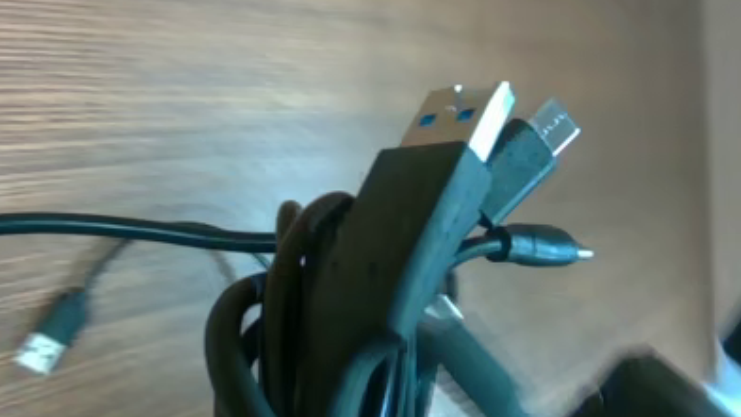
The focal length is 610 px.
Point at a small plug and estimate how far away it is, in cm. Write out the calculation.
Position in the image: (65, 319)
Edges: (30, 368), (84, 291)
Span in pixels = sqrt((84 - 30)^2 + (368 - 291)^2) = 94 px
Actual span: about 3.5 cm
Distance = focal length * actual span / span in pixels = 610 * 3.5 / 94 = 22.7 cm
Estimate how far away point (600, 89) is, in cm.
53.8
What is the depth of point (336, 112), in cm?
33.3
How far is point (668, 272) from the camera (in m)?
0.658
